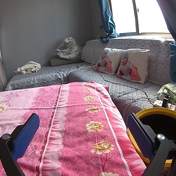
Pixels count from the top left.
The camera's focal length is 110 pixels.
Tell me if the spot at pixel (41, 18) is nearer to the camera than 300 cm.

Yep

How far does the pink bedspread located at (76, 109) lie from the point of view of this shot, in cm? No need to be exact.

Its depth is about 39 cm.

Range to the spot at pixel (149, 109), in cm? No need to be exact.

I'd estimate 40 cm.

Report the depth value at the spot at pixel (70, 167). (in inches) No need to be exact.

The depth is 7 in.

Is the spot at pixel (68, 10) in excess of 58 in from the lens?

Yep

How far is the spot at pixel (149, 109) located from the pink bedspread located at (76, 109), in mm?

298 mm or so.

